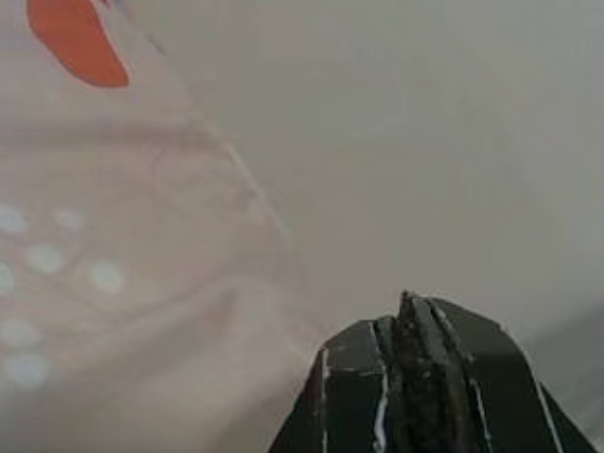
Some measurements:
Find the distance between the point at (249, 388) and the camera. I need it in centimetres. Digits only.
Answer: 11.0
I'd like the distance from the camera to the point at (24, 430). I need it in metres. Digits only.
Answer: 0.087
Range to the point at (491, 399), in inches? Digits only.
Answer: 2.8
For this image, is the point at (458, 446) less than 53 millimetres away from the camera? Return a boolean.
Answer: False
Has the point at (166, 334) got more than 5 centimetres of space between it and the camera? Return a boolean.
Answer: True
